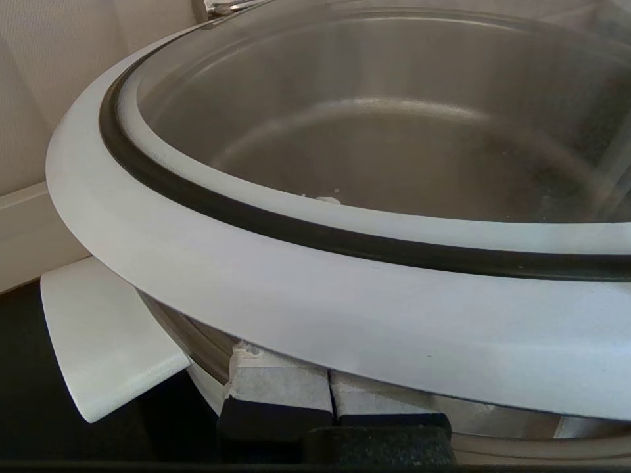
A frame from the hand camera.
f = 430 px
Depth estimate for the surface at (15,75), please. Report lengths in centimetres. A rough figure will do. 28
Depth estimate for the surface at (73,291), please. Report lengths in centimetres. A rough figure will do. 17
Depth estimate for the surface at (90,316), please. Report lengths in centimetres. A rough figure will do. 16
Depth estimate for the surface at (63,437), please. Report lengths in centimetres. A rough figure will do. 22
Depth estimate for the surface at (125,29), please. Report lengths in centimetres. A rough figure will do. 30
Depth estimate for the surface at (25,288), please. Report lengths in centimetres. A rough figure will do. 28
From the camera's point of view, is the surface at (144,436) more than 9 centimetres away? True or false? true
